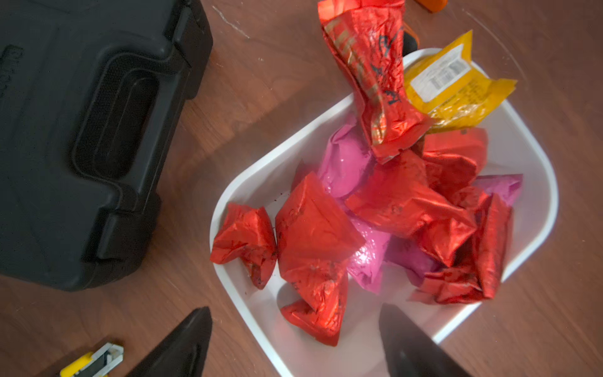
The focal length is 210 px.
how far to strafe and how far to raise or lower to aim at the tea bags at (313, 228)
Answer: 0.4 in to the right; 0.3 in up
vertical offset, wrist-cam image, gripper line to the black case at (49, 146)
Answer: 2.0 in up
How far do the fingertips need to slide left or right to match up with the storage box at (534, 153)?
Answer: 7.2 in to the right
In the wrist cam view, is the storage box up or down from where the gripper points, and by how much?
Answer: 1.6 in up
How far should the end effector advance along its axis to be level with the tea bags?
Answer: Around 1.9 in
Is the black case leftward or rightward of the gripper?
Answer: Left
